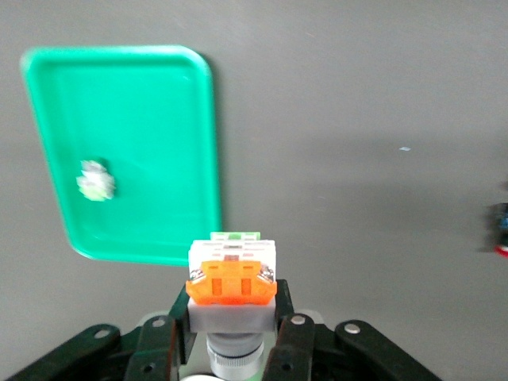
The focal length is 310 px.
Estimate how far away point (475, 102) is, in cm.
38.6
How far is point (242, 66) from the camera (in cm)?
40.7
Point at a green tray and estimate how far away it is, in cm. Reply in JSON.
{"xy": [129, 109], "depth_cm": 44.8}
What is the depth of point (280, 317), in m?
0.123
